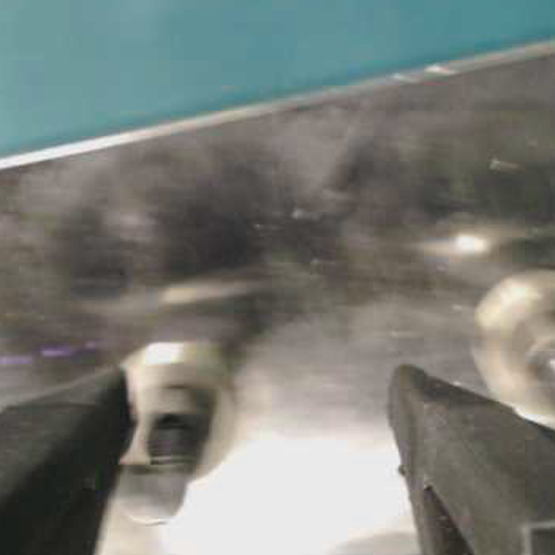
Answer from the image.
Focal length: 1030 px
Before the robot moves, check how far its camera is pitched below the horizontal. Around 76 deg.
